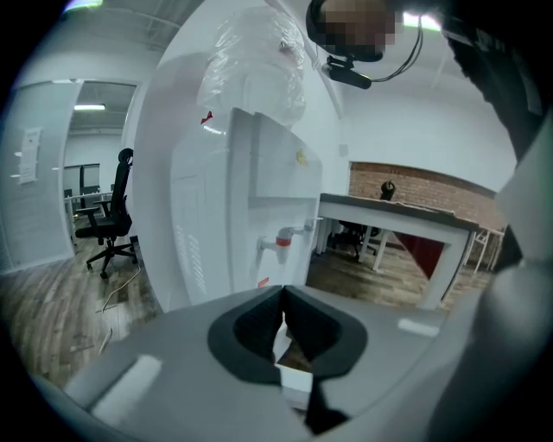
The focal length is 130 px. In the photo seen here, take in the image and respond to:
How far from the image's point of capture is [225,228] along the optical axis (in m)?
0.132

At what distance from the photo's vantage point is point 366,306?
0.062 metres

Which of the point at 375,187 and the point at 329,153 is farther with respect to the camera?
the point at 375,187

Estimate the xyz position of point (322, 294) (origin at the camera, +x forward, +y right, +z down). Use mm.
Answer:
(84, 32, 53)

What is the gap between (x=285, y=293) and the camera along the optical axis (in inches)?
3.81

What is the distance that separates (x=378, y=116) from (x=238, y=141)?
261.0cm

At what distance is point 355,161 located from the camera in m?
1.851

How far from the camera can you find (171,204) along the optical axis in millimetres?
263

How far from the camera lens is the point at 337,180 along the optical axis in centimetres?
188.0

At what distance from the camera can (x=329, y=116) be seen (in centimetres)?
123.5

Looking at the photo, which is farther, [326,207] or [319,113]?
[319,113]

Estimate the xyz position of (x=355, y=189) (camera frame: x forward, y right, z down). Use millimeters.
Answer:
(2042, 1334, -548)

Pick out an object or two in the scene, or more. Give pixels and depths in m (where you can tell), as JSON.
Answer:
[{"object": "dispenser", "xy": [250, 172], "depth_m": 0.135}, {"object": "white table", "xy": [406, 216]}]

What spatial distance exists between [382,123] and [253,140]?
8.353 ft

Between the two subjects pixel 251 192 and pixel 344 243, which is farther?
pixel 344 243

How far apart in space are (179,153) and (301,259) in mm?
401

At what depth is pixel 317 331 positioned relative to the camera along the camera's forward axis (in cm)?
6.5

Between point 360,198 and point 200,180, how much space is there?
360 millimetres
